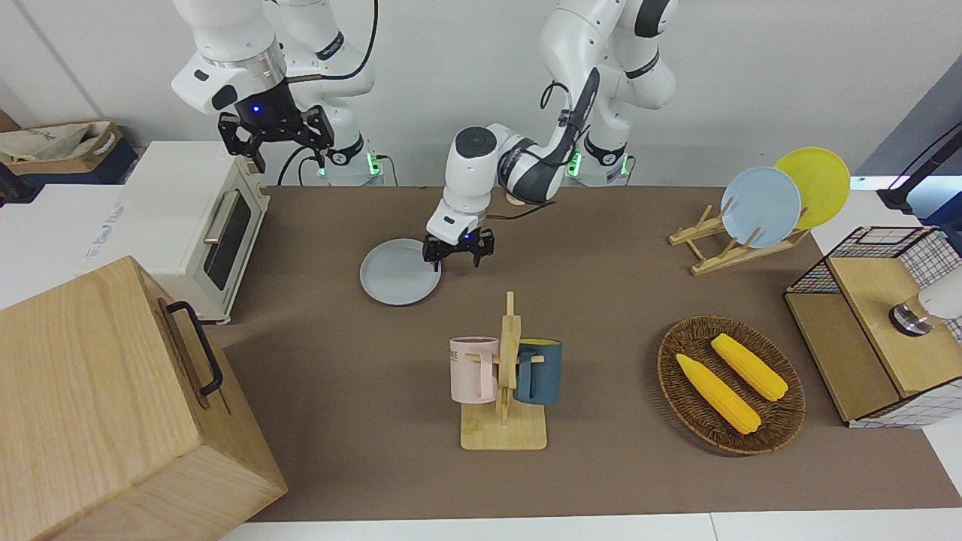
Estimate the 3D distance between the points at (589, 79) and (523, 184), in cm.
21.0
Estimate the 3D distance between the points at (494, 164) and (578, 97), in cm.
18.9
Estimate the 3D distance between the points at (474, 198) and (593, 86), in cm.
28.0
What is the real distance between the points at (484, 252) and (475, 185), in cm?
24.9
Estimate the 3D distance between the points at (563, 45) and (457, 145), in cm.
25.4
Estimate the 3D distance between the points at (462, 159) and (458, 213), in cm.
11.7
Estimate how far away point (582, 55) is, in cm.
78.2
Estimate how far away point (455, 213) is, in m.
0.843
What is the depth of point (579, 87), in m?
0.789
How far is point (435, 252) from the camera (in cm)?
98.7
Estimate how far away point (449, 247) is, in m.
0.956
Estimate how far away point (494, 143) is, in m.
0.762
